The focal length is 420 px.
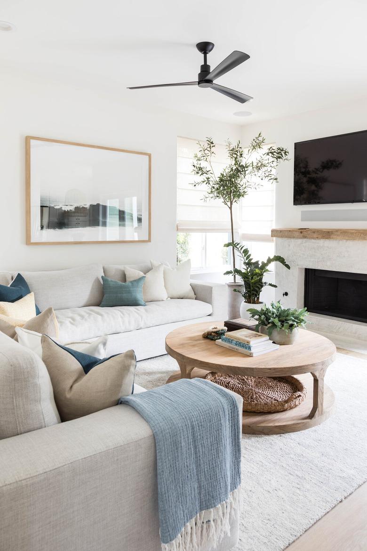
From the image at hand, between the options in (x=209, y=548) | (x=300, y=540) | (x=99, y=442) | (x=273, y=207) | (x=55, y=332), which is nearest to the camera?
(x=99, y=442)

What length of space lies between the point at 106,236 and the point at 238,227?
228cm

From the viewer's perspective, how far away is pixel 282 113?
5230 mm

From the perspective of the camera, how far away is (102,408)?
1.32m

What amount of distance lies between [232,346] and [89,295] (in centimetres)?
178

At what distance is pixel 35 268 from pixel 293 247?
305 centimetres

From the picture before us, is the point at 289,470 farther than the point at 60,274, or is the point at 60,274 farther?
the point at 60,274

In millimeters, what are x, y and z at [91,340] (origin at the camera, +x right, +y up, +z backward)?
(-745, -527, -3387)

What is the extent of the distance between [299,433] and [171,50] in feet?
9.79

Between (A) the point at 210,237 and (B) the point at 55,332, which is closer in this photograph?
(B) the point at 55,332

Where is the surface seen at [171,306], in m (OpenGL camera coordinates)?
(-0.11, -0.30, -4.02)

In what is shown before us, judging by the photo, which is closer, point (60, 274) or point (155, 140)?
point (60, 274)

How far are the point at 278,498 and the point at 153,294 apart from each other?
2548 mm

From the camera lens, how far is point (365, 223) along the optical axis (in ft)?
15.0

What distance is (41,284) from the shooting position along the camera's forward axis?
12.1 ft

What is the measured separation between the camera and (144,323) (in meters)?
3.72

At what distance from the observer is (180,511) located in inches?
48.2

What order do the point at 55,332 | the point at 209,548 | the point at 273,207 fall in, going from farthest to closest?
1. the point at 273,207
2. the point at 55,332
3. the point at 209,548

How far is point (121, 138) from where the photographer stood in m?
4.71

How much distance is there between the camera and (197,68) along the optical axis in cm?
378

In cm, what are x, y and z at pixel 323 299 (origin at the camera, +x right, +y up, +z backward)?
(173, -30, -516)

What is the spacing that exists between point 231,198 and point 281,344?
119 inches

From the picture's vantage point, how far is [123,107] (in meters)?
4.68
